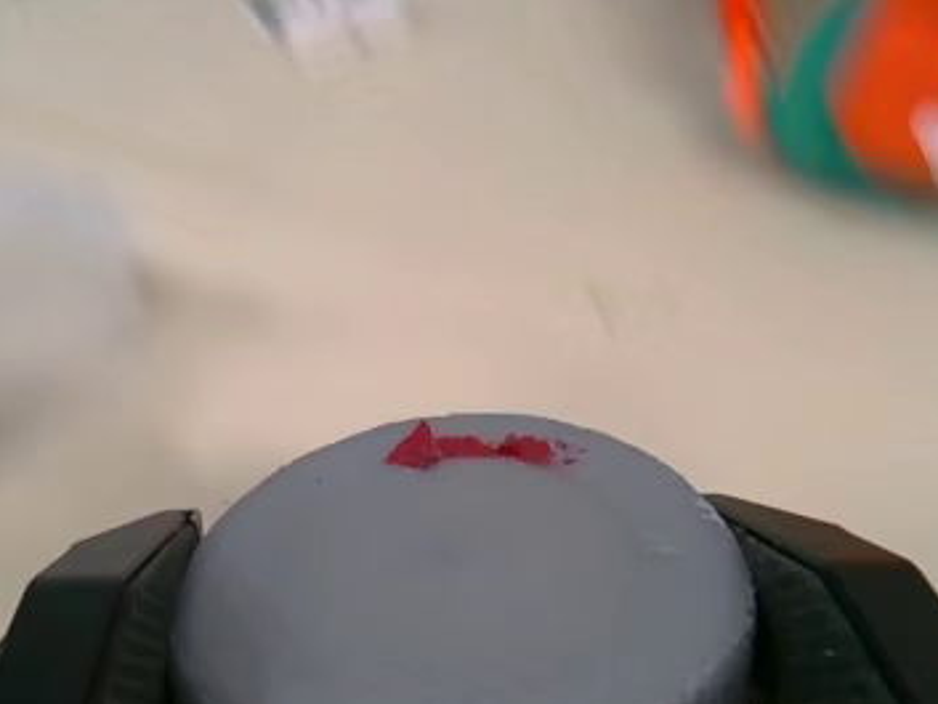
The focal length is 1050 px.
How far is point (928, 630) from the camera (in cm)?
6.9
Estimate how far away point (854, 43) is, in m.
0.264
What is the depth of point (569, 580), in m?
0.082
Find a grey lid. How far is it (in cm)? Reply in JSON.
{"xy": [458, 670], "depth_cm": 7.5}
